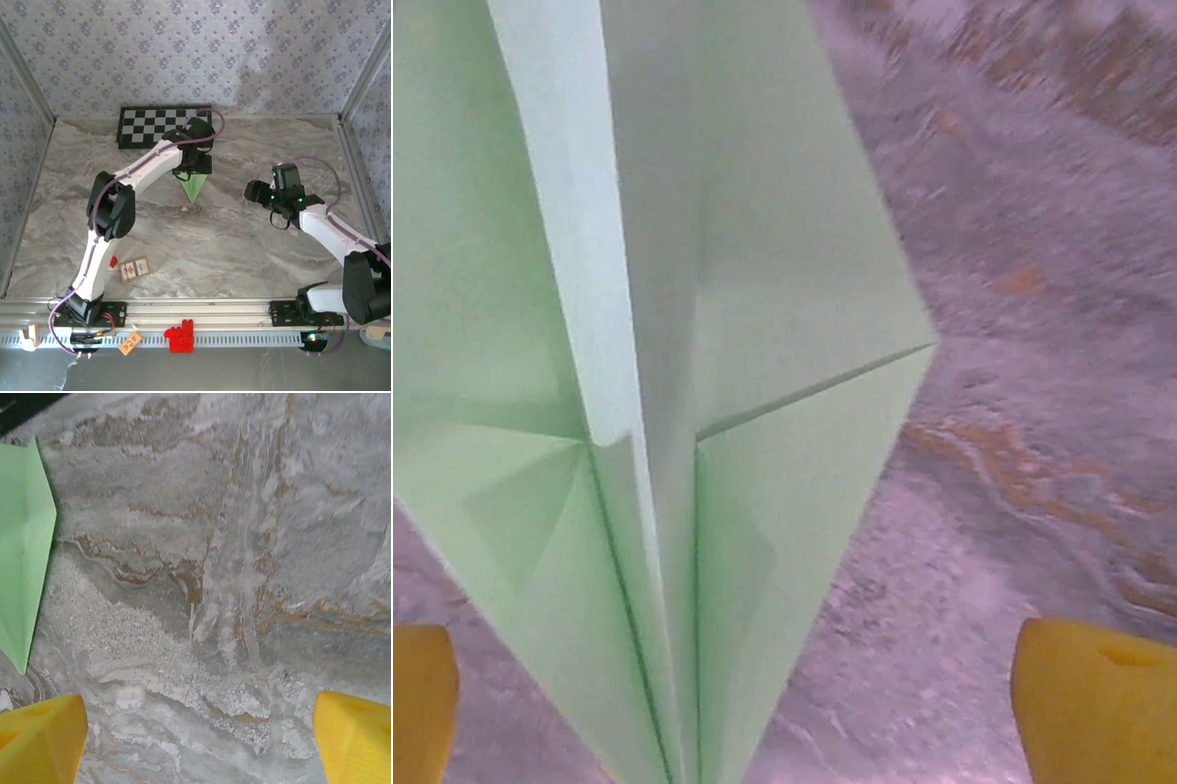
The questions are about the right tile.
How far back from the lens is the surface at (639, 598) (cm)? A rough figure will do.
roughly 14 centimeters
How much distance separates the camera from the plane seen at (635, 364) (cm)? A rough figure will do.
roughly 13 centimeters
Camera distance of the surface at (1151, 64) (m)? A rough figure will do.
roughly 0.18 meters
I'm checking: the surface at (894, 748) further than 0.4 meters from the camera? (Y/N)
N
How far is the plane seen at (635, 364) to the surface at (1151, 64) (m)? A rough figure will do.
roughly 0.14 meters
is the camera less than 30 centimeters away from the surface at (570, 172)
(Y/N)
Y
